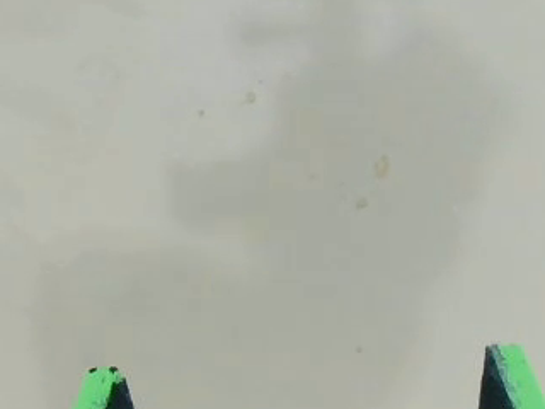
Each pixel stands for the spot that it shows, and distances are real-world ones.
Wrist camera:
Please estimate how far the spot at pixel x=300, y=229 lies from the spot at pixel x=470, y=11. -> about 147 millimeters
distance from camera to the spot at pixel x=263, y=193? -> about 327 millimeters
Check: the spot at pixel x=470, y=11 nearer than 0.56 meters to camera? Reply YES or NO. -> YES
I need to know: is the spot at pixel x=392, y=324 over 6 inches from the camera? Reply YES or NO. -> YES
